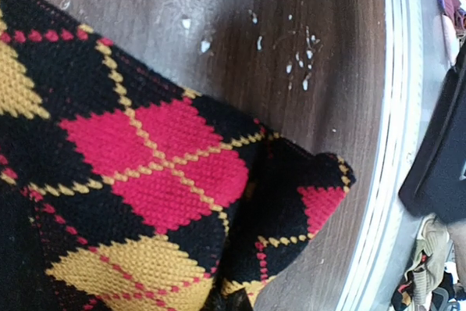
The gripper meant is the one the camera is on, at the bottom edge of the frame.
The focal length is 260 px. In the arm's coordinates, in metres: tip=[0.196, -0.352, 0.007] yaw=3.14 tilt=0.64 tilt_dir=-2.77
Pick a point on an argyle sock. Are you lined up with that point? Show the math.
Argyle sock: pixel (108, 171)
Going straight down, the gripper lands at: (214, 286)
Offset right in the picture ≈ -0.037 m
Offset up in the picture ≈ 0.057 m
Picture right, in the arm's axes = (cos(yaw), sin(yaw)) = (cos(3.14), sin(3.14)) = (-1.000, 0.002)
Picture up, in the arm's axes = (-sin(yaw), cos(yaw)) = (-0.002, -1.000)
Move = offset right × picture right + offset up × picture up = -0.037 × (-1.000, 0.002) + 0.057 × (-0.002, -1.000) = (0.037, -0.057) m
Target = tip + move = (0.196, -0.352) + (0.037, -0.057) = (0.233, -0.409) m
Length of the move = √(0.037² + (-0.057)²) = 0.068 m
Lined up (within 0.02 m)? 0.068 ≥ 0.02, so no
